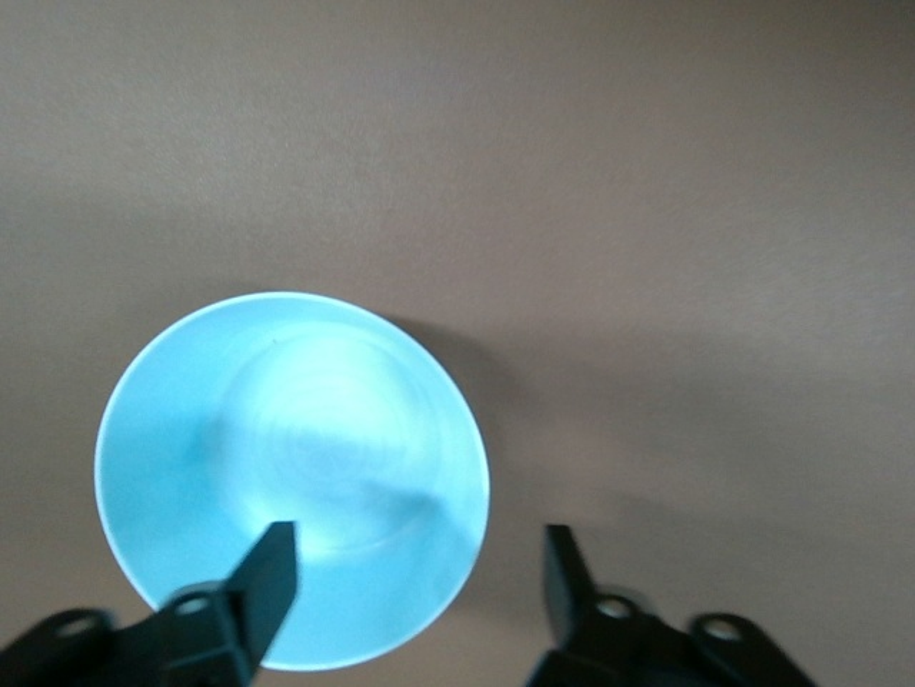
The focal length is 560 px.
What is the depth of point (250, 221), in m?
0.203
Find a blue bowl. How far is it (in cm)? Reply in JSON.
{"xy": [293, 474], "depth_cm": 20.8}
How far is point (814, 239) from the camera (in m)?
0.202
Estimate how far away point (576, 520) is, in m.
0.217
